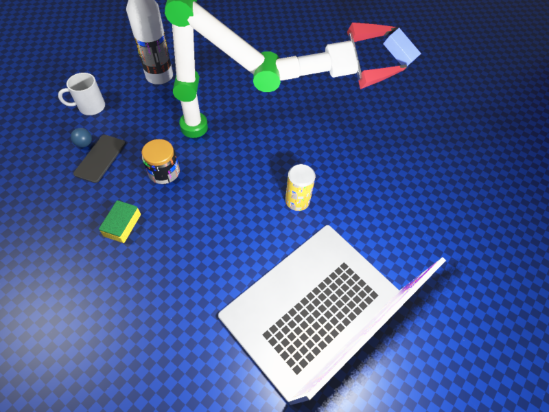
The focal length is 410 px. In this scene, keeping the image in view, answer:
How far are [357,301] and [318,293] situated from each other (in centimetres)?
9.0

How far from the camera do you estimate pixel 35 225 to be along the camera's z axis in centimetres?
101.7

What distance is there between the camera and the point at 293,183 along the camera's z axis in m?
0.973

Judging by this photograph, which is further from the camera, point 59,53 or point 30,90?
point 59,53

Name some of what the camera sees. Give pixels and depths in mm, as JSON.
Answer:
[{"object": "mug", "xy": [84, 98], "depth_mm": 1164}, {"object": "jar", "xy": [160, 161], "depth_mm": 1021}, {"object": "phone", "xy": [99, 158], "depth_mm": 1125}, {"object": "block", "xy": [401, 47], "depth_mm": 937}]

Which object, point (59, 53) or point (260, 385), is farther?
point (59, 53)

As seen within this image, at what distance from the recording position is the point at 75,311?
908mm

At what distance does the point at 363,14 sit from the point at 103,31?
3.137 feet

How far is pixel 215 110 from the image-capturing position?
49.18 inches

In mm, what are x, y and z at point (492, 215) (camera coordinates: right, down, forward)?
(584, 25, 1087)

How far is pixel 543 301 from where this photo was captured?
965 mm

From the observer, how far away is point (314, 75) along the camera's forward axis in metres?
1.351

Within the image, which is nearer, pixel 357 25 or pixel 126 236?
pixel 357 25

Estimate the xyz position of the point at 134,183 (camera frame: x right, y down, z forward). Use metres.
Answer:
(-0.377, -0.060, 1.096)

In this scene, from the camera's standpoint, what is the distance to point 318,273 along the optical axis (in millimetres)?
966

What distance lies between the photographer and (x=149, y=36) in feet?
3.795

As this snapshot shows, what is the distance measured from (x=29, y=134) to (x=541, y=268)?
1.429m

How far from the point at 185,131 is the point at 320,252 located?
20.58 inches
